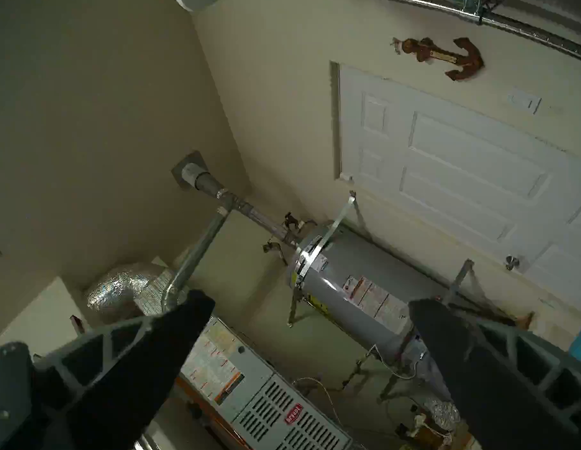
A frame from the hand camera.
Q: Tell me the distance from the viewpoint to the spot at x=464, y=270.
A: 68 inches
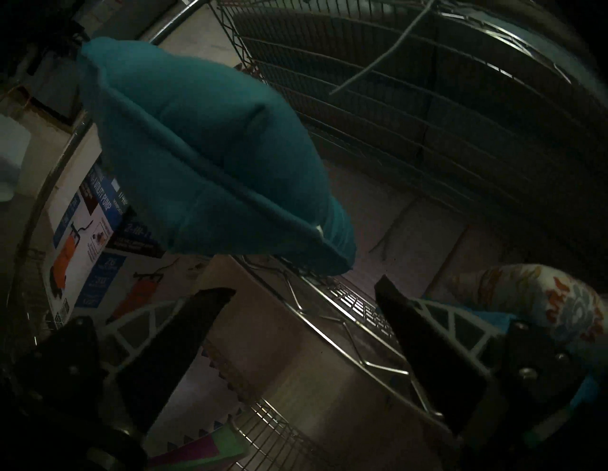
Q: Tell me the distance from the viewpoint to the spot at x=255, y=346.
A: 26 inches
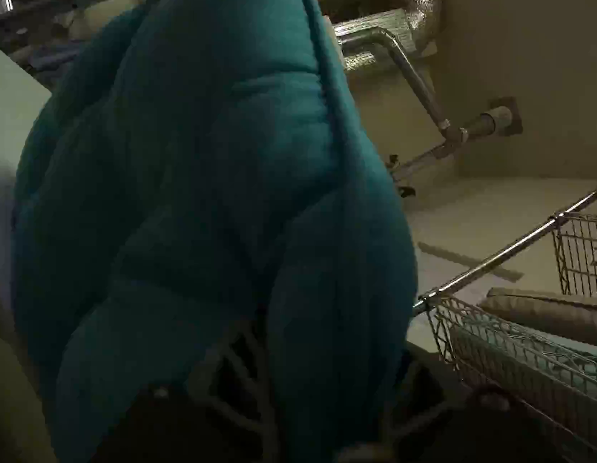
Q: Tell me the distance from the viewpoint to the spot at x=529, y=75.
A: 81 inches
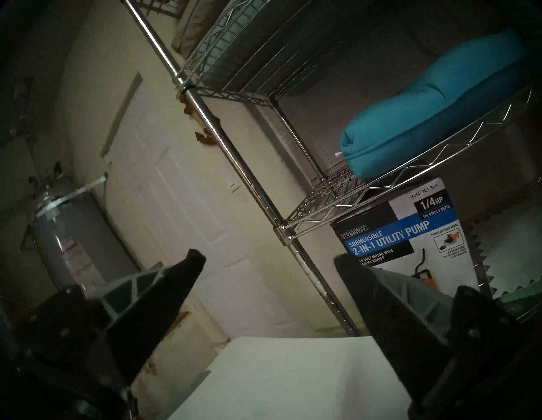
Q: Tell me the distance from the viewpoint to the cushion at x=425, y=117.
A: 9 inches
